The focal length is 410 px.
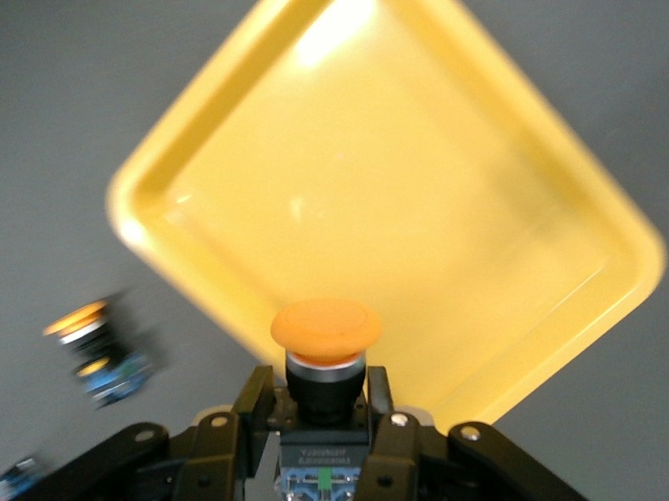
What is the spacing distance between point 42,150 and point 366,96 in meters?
0.247

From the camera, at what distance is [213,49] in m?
0.284

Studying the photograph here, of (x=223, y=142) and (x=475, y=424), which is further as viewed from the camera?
(x=223, y=142)

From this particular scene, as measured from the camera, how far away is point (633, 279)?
0.295 metres

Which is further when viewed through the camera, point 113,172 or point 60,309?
point 60,309

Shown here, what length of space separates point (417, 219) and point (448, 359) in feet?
0.401

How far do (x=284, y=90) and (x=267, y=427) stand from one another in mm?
229

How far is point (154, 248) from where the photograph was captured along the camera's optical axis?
0.286 metres

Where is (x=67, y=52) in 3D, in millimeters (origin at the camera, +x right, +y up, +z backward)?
(-193, 143, -286)

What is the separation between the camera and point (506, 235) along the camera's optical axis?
310 millimetres

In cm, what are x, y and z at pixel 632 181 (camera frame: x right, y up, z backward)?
(22.2, 5.4, -30.1)

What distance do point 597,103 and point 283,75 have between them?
0.741ft

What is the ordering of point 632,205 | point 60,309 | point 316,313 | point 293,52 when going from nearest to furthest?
point 316,313 < point 293,52 < point 632,205 < point 60,309

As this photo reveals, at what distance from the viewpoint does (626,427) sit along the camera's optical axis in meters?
0.354

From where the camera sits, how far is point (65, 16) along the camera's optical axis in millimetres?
280

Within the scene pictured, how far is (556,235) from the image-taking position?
1.017ft

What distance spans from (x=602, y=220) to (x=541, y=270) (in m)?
0.056

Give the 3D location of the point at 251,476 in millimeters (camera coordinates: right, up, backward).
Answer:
(-28, -73, -130)

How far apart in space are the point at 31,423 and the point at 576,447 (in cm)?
49.4

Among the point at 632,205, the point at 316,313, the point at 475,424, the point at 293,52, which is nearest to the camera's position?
the point at 475,424

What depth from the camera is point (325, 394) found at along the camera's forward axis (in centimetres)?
13.9

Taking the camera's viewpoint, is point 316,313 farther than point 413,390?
No

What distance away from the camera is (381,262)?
317 millimetres
